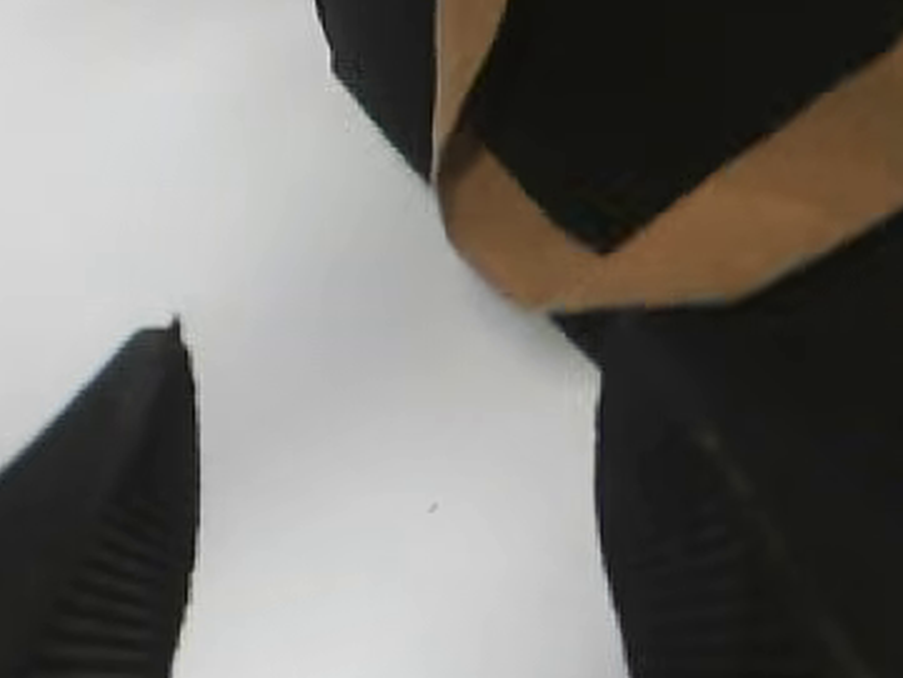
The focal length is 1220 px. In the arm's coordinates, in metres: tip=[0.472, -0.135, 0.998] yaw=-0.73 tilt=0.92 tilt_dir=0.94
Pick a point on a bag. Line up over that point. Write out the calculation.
Bag: pixel (806, 66)
Spot straight below the gripper: (493, 662)
Gap right in the picture ≈ 0.068 m
Gap up in the picture ≈ 0.089 m
Picture right, in the arm's axes = (cos(yaw), sin(yaw)) = (cos(-0.73), sin(-0.73)) = (0.745, -0.667)
Picture up, in the arm's axes = (-sin(yaw), cos(yaw)) = (0.667, 0.745)
Move = gap right · picture right + gap up · picture up = 0.068 · (0.745, -0.667) + 0.089 · (0.667, 0.745) = (0.110, 0.021) m
Goal = tip + move = (0.472, -0.135) + (0.110, 0.021) = (0.582, -0.114) m
Distance to move = √(0.110² + 0.021²) = 0.112 m
Already lined up (within 0.02 m)? 0.112 ≥ 0.02, so no
